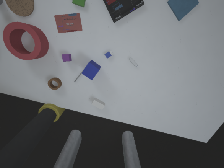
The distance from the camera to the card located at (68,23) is 36 cm.
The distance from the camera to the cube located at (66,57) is 38 cm.
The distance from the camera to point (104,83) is 44 cm.
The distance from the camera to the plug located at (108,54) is 39 cm.
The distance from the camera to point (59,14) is 36 cm.
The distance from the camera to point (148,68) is 42 cm.
